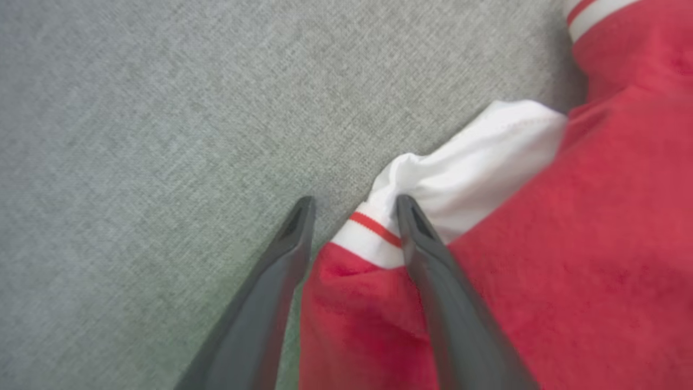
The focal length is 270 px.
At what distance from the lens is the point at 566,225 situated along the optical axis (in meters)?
0.090
